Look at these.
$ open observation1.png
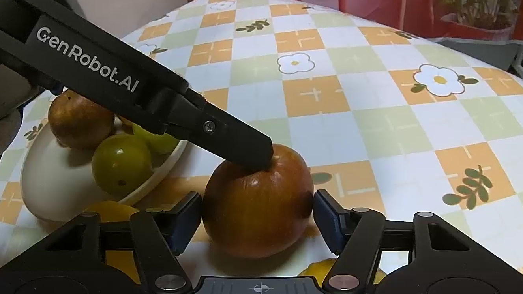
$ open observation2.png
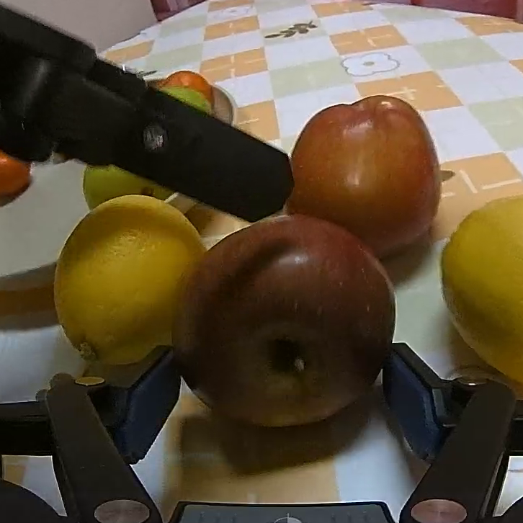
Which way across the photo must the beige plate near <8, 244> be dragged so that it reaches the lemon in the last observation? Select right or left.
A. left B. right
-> B
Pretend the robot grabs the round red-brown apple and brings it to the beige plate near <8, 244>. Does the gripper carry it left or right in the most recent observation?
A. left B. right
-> A
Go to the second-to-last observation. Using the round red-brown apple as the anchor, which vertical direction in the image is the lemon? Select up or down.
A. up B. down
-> B
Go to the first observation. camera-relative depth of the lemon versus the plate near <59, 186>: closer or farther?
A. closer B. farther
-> A
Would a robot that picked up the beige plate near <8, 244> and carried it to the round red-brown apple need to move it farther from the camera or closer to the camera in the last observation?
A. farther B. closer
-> B
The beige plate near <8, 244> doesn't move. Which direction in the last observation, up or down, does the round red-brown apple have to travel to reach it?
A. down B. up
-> B
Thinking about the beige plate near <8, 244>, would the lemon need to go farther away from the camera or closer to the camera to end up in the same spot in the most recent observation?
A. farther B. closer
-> A
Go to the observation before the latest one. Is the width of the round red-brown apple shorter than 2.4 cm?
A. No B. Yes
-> A
